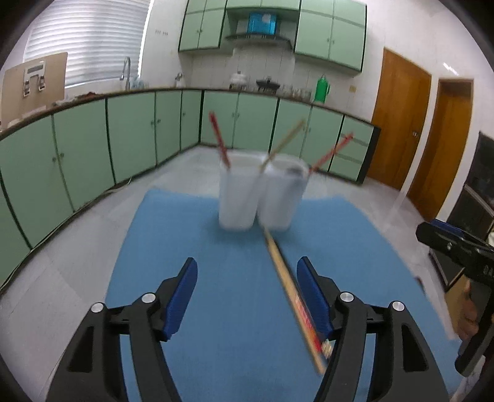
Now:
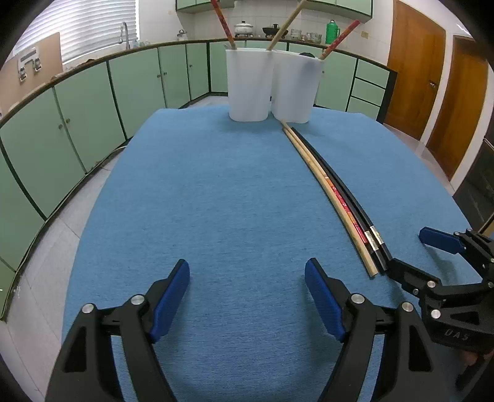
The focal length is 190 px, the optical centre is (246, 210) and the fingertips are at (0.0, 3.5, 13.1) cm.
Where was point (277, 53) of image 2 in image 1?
[266, 174]
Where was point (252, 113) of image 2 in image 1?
[239, 223]
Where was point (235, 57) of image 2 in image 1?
[229, 176]
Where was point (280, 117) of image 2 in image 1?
[264, 224]
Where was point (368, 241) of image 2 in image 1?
[322, 352]
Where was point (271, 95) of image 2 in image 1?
[258, 205]
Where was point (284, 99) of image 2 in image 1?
[269, 211]
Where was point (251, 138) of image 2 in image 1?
[237, 252]
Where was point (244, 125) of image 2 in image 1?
[231, 233]
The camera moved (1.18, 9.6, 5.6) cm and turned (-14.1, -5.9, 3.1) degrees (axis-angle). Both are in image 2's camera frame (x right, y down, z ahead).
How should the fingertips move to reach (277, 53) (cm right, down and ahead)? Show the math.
Match in image 1: (266, 174)
Lens distortion: too large to triangulate
Estimated depth ≈ 19.5 cm
Right of the camera ≈ 4.3 cm
Down from the camera ≈ -22.0 cm
From the fingertips = (right, down, depth) - fingertips = (4.3, -22.0, 19.5) - (0.0, 3.5, 13.1) = (4.3, -25.5, 6.4) cm
Would closing now pinch that exact spot? no
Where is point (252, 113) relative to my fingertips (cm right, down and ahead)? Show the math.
Match in image 1: (239, 223)
Lens distortion: too large to triangulate
Estimated depth ≈ 27.7 cm
Right of the camera ≈ 1.0 cm
Down from the camera ≈ -15.6 cm
From the fingertips = (right, down, depth) - fingertips = (1.0, -15.6, 27.7) - (0.0, 3.5, 13.1) = (1.0, -19.1, 14.6) cm
Would closing now pinch that exact spot? no
